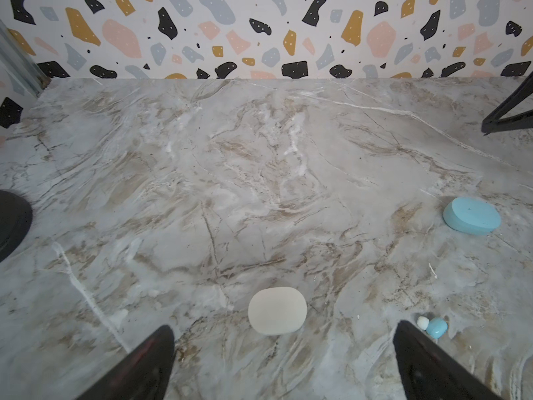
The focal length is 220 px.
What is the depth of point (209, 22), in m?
0.408
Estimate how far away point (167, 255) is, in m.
0.270
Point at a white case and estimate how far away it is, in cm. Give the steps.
Position in the image: (276, 310)
Endpoints: (247, 313), (307, 308)
Apparent size = √((307 - 247)² + (313 - 308)²) = 60 px
Physical size ≈ 5.9 cm
Depth = focal length · physical size / apparent size = 220 · 5.9 / 60 = 21.6 cm
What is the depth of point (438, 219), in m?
0.309
